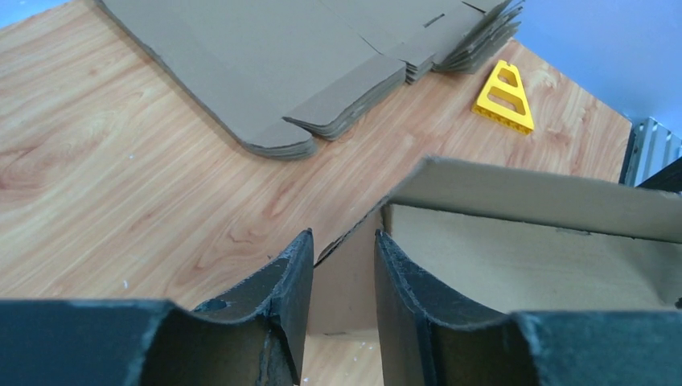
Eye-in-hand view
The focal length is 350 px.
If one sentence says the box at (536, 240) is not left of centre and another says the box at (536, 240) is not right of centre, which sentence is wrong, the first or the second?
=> the second
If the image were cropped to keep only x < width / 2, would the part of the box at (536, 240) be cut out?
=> yes
